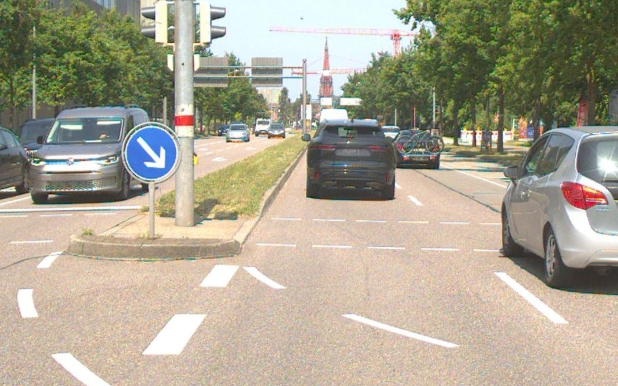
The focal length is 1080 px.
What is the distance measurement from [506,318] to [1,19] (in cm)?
3994

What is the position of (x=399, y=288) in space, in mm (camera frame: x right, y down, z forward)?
(857, 864, 10294)

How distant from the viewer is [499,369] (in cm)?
686

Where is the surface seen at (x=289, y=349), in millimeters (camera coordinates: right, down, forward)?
(-129, 1003, 7394)

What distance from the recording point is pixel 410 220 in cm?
1787

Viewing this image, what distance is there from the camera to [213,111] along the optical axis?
12.8 m

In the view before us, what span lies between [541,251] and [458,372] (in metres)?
5.23

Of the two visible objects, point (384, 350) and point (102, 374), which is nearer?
point (102, 374)

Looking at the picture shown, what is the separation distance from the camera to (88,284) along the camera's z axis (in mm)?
10347

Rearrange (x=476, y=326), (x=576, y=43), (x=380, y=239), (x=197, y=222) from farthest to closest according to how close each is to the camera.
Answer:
(x=576, y=43), (x=197, y=222), (x=380, y=239), (x=476, y=326)

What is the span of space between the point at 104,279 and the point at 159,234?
109 inches

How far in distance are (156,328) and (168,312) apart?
0.66 meters

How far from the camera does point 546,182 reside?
10.1 m

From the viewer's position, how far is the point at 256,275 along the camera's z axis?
36.3 feet

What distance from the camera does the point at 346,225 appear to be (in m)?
16.7

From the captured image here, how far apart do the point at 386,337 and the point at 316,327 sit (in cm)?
66

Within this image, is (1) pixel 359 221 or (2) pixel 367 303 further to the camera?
(1) pixel 359 221

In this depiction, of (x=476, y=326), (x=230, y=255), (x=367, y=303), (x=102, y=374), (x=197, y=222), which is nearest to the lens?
(x=102, y=374)

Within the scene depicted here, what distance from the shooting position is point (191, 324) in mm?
8280

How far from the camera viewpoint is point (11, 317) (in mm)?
8612

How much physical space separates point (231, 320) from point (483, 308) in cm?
221

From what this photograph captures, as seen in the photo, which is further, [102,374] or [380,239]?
[380,239]

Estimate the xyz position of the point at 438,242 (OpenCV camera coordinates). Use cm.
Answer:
(175, 64, 1454)
